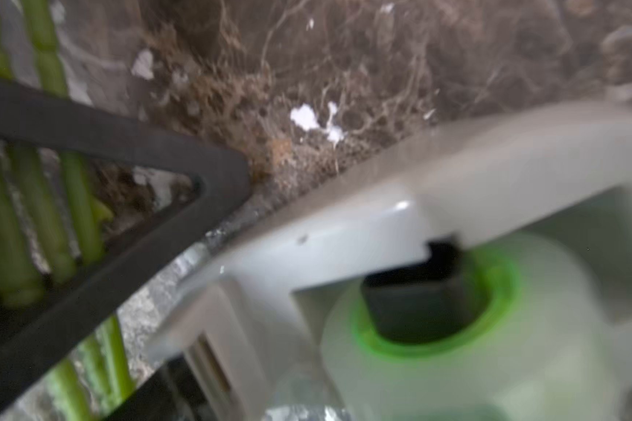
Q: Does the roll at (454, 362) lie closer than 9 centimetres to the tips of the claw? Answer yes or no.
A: yes
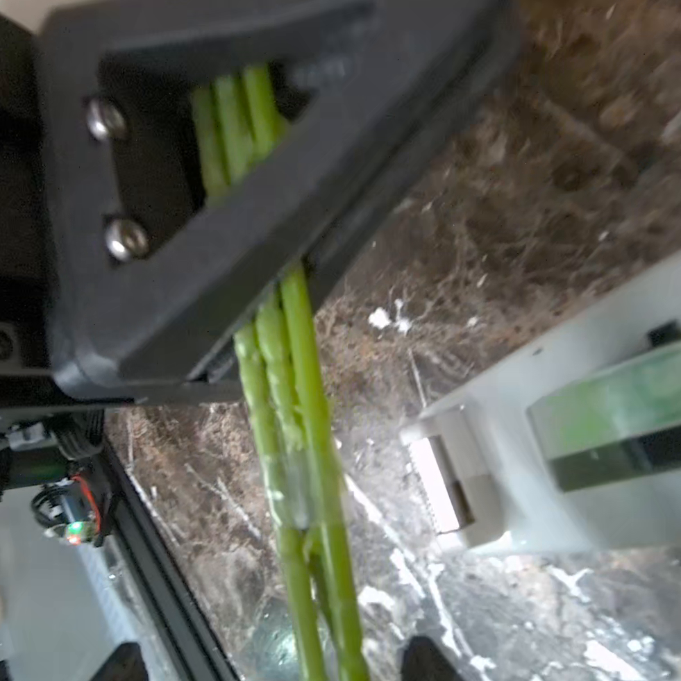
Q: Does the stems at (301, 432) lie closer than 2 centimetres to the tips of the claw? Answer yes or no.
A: no
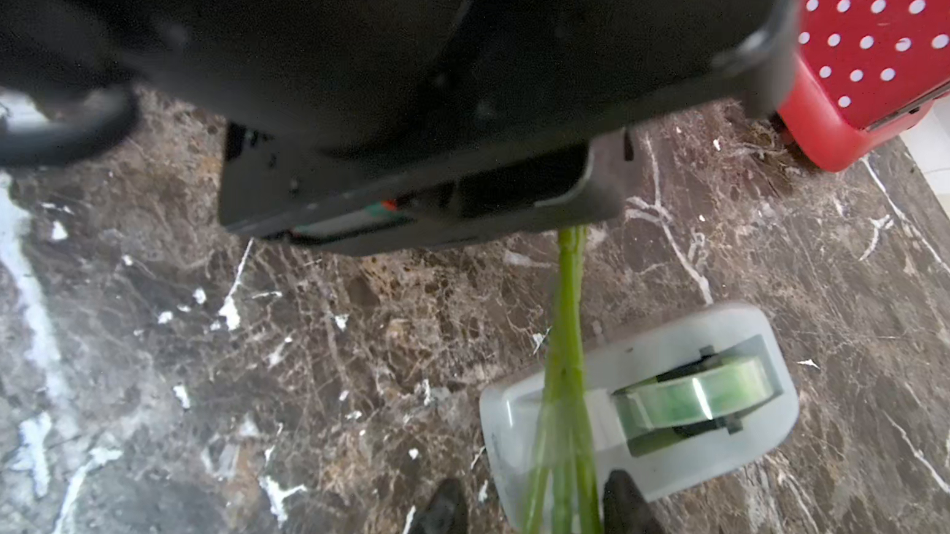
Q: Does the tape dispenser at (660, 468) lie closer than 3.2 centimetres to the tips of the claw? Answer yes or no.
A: no
